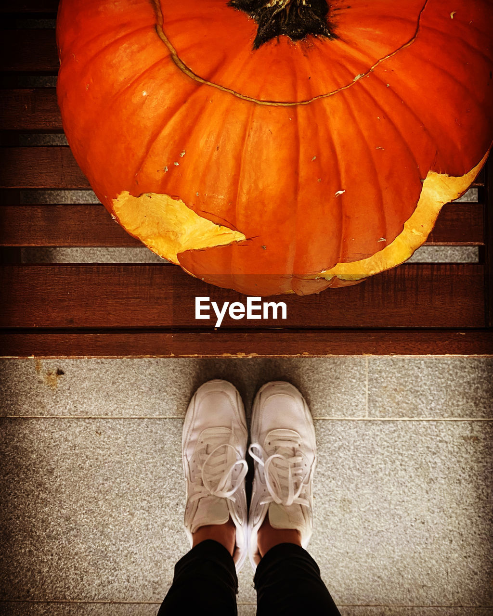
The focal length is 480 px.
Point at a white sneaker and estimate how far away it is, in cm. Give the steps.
Pixel: (215, 462)
Edges: (211, 381), (237, 570)
Size in pixels = √((237 - 211)² + (570 - 381)²) = 191 px
Physical size ≈ 25.5 cm
Distance = focal length × physical size / size in pixels = 480 × 25.5 / 191 = 64.1 cm
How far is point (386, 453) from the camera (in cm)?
66.7
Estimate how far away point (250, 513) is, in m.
0.64
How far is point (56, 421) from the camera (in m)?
0.67
